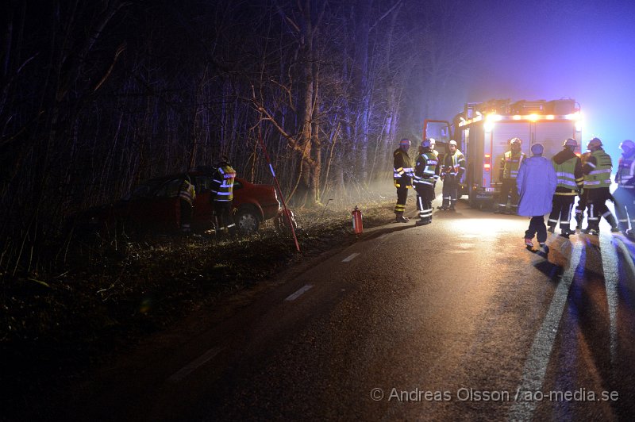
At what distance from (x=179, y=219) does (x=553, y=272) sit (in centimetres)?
739

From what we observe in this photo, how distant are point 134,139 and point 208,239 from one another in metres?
5.48

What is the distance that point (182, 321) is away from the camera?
571cm

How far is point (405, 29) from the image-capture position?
108ft

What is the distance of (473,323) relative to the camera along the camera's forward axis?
5.28 meters

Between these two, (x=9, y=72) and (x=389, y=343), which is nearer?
(x=389, y=343)

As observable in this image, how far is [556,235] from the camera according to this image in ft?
36.2

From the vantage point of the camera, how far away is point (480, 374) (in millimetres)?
4047

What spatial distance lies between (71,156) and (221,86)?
10697 mm

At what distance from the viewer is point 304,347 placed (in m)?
4.72

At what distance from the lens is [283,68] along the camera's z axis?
17.9m

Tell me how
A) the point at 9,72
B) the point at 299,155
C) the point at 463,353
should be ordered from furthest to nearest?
the point at 299,155
the point at 9,72
the point at 463,353

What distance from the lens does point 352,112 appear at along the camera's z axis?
77.7 ft

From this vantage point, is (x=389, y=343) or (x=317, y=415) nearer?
(x=317, y=415)

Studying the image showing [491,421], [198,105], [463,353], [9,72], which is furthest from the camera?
[198,105]

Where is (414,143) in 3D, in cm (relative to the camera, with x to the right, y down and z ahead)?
(778, -537, 4197)

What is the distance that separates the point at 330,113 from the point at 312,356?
17.0m

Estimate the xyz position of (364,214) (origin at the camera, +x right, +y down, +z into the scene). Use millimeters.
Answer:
(1442, 109, 16016)

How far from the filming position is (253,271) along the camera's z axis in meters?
7.93

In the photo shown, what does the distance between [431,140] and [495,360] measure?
11057 mm

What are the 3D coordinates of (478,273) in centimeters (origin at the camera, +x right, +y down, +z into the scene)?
(229, 89, 746)

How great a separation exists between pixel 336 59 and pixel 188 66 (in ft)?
20.6

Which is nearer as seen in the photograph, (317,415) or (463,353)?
(317,415)
